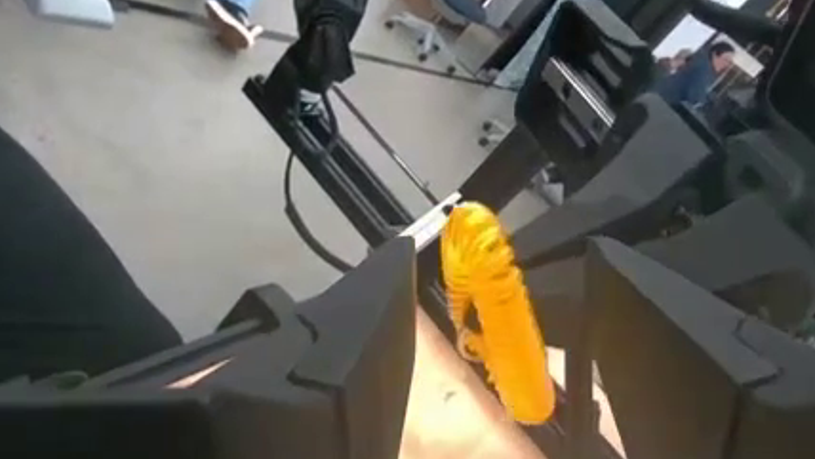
**pointing at the orange spring keychain: required horizontal and vertical move**
Left: 0.3 cm, down: 1.6 cm

**Distance the end effector must still advance to come level with the orange spring keychain?**
1.9 cm

